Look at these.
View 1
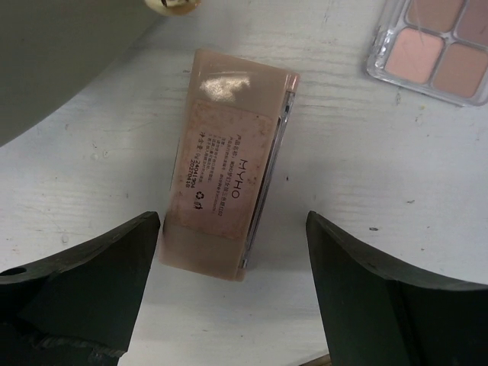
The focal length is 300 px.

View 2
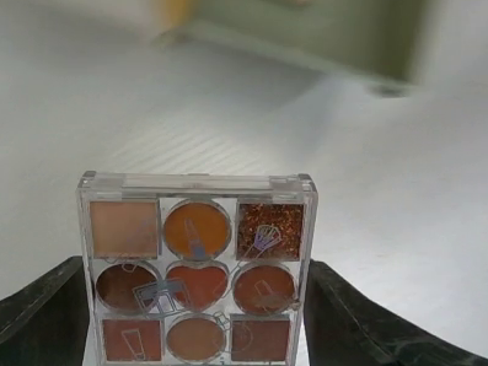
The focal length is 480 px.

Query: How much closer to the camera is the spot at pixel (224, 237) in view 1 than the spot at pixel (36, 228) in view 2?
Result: 135 mm
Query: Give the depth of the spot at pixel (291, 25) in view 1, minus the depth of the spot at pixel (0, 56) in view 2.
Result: -163 mm
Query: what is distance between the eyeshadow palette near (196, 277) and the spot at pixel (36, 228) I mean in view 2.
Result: 180 mm
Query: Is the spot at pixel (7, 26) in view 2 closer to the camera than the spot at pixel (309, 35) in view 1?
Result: nope
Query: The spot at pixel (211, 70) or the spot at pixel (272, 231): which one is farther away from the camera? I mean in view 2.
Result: the spot at pixel (211, 70)
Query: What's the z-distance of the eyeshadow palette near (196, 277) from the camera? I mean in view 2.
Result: 139 mm
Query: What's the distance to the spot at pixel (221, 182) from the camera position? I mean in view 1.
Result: 140 mm
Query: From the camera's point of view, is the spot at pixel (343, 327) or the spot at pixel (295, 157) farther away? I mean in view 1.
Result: the spot at pixel (295, 157)
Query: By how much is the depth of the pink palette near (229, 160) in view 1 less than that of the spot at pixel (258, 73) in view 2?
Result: 172 mm
